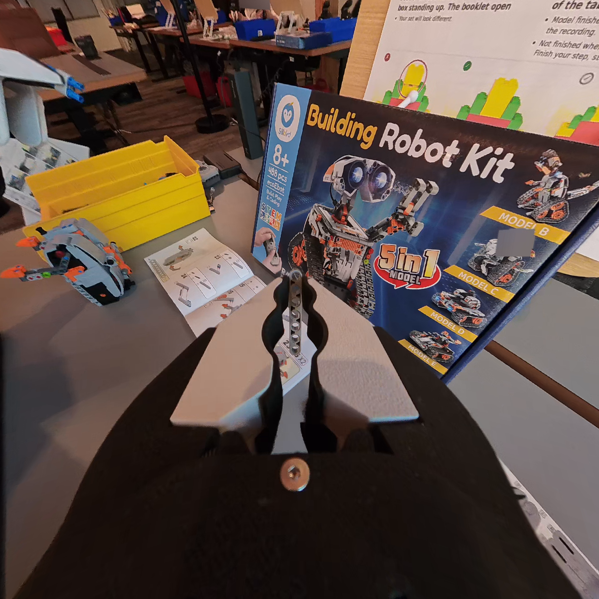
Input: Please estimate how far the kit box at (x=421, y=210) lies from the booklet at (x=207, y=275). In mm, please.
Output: 311 millimetres
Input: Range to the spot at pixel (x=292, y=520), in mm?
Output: 44 millimetres
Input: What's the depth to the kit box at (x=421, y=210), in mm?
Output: 209 millimetres
